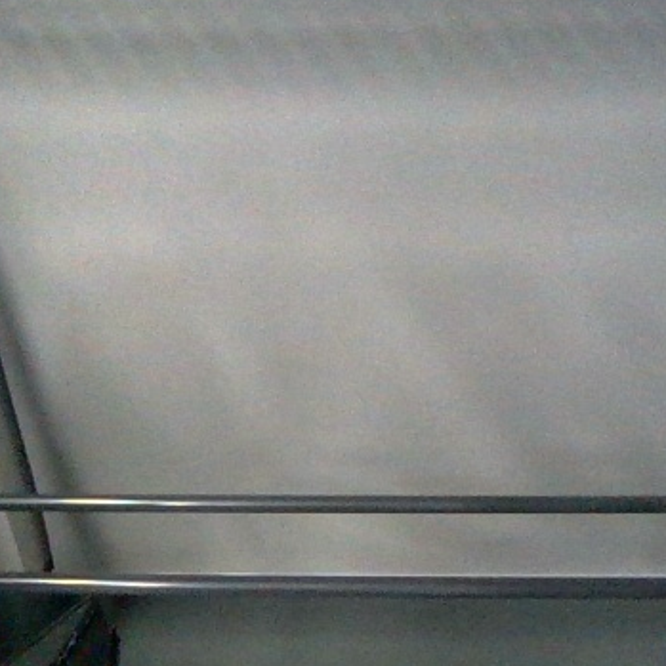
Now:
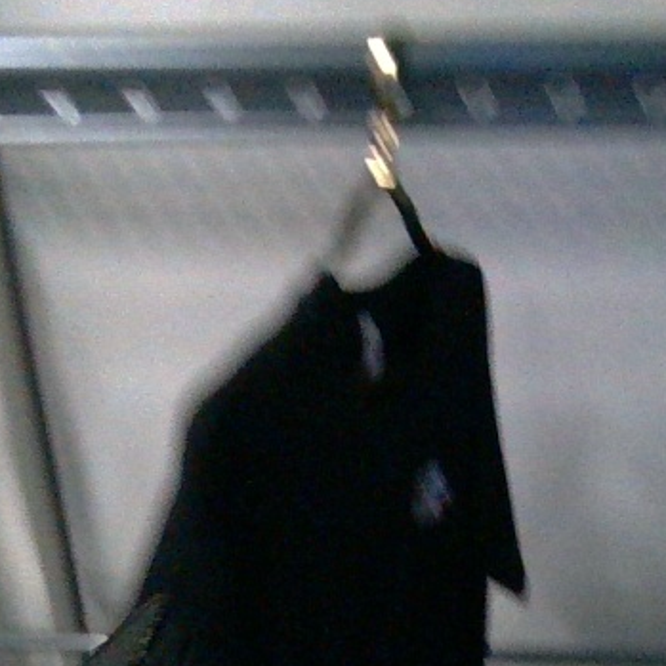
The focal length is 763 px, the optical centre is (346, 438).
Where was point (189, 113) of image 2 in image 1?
out of view
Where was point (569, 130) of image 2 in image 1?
out of view
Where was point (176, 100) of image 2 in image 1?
out of view
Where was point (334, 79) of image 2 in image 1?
out of view
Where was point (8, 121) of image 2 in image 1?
out of view
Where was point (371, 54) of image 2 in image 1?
out of view
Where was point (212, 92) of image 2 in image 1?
out of view
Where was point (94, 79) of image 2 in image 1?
out of view
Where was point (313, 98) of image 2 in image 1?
out of view
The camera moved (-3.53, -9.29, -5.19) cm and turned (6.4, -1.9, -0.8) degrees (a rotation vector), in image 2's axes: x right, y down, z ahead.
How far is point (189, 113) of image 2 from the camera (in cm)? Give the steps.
Same point in image 1: out of view, so can't triangulate
Depth by eye ≈ 45.9 cm
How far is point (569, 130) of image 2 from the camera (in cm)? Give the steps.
Same point in image 1: out of view, so can't triangulate
Depth by eye ≈ 45.3 cm
